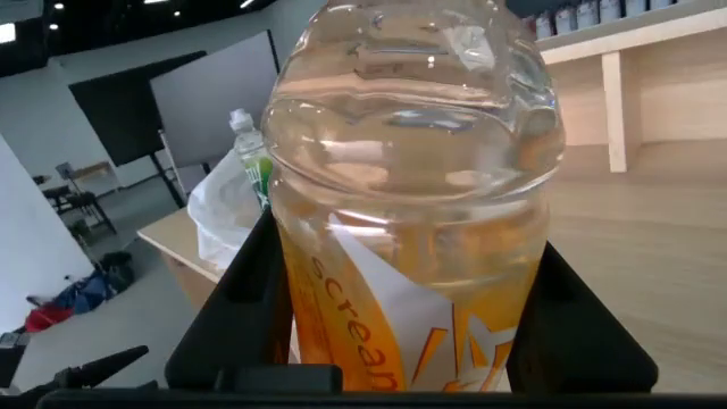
distance from camera to the spot at 591,115	55.7 cm
range to the spot at 224,243	65.8 cm
depth to the spot at 694,27	35.3 cm
nearest pick (the spot at 624,189, the spot at 621,242)	The spot at 621,242
